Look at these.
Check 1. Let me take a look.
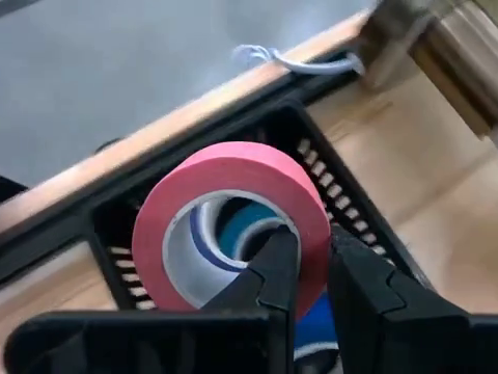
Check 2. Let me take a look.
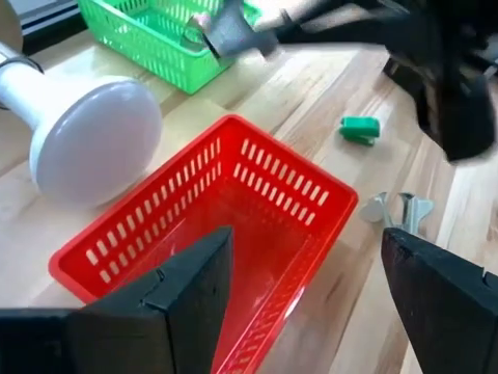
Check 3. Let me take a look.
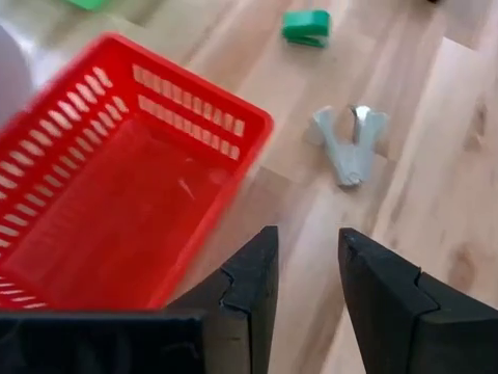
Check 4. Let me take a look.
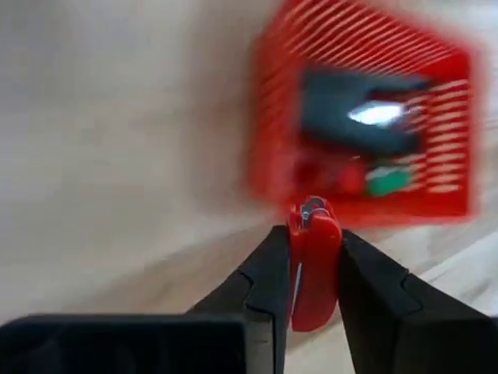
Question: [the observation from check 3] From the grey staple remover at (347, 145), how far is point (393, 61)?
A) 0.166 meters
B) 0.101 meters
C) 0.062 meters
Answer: B

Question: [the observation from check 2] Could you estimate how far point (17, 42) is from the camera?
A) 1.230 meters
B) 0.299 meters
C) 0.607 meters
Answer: B

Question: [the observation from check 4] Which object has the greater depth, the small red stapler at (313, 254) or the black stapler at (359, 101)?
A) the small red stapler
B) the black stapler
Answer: B

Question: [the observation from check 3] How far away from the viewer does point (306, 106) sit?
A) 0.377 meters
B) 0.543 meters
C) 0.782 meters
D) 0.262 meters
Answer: D

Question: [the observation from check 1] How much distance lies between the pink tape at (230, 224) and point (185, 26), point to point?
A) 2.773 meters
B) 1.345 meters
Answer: B

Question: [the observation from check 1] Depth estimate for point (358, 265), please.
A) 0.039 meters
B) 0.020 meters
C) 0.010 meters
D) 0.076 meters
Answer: D

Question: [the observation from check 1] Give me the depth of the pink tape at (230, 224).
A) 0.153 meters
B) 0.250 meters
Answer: A

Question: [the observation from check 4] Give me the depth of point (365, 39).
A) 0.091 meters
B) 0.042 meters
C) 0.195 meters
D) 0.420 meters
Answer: C

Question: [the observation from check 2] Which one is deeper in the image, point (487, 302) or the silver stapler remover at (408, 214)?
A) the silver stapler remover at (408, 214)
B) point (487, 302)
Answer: A

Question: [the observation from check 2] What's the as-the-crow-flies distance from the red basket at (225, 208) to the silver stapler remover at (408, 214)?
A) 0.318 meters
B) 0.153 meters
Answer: B

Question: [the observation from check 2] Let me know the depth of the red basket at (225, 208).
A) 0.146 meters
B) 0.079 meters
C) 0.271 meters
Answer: C

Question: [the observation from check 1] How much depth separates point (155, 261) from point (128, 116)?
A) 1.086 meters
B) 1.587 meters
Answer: A

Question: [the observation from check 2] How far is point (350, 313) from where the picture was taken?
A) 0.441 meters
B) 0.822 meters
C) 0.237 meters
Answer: C

